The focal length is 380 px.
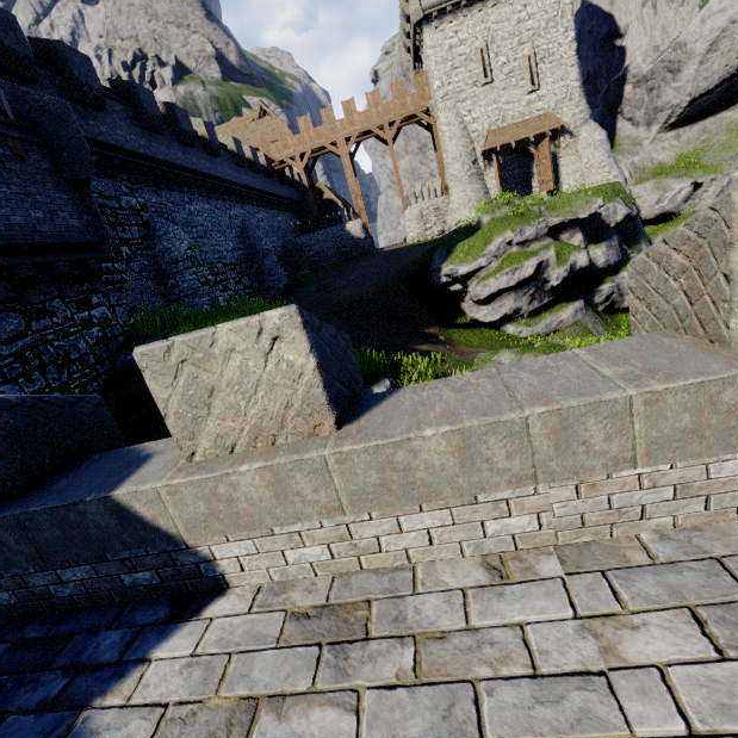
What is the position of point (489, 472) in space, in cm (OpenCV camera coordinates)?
(80, 69, 252)

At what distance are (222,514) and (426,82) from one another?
37.1 meters

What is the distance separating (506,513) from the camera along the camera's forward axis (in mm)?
2620

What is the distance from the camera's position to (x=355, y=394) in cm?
356

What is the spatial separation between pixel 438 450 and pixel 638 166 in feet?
128

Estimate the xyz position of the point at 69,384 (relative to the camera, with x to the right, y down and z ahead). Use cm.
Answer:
(-727, 37, 931)

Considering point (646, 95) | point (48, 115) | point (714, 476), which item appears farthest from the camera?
point (646, 95)

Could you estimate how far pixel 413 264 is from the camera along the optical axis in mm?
22047

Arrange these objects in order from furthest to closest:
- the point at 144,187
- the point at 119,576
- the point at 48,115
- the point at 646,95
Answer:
the point at 646,95 > the point at 144,187 > the point at 48,115 > the point at 119,576

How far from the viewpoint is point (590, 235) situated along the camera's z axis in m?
21.4

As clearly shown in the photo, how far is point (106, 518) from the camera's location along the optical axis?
9.88ft

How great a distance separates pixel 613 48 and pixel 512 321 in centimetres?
4779

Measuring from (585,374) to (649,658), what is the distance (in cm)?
159

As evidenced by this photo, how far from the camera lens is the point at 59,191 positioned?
9.68 metres

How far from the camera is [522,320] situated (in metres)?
19.5

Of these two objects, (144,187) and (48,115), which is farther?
(144,187)

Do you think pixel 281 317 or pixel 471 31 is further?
pixel 471 31

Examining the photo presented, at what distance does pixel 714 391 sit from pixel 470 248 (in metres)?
17.7

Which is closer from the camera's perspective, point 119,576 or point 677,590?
point 677,590

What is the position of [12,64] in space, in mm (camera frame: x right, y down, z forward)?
(-11068, -9441, 11936)

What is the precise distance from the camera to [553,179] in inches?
1109

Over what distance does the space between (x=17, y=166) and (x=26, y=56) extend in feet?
23.3

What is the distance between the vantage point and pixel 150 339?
11189 mm
